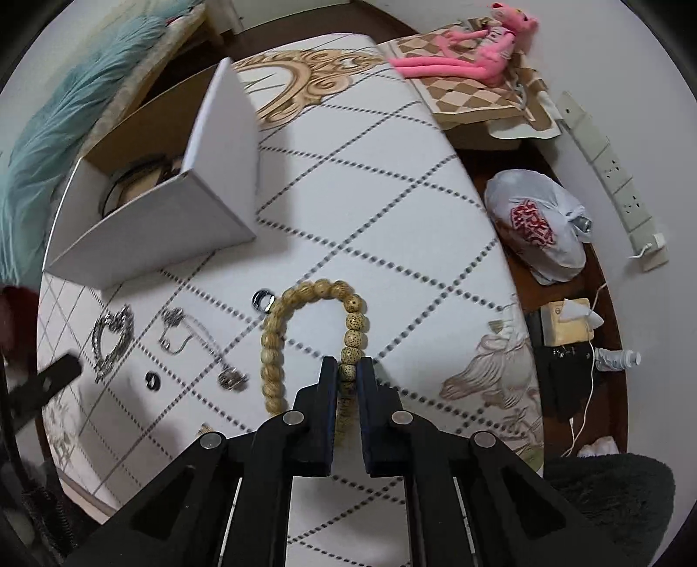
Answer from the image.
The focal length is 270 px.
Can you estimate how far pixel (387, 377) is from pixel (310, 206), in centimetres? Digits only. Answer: 10.6
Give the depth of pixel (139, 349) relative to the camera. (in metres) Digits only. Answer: 0.150
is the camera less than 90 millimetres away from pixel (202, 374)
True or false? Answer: false
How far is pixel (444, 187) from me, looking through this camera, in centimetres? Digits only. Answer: 14.6
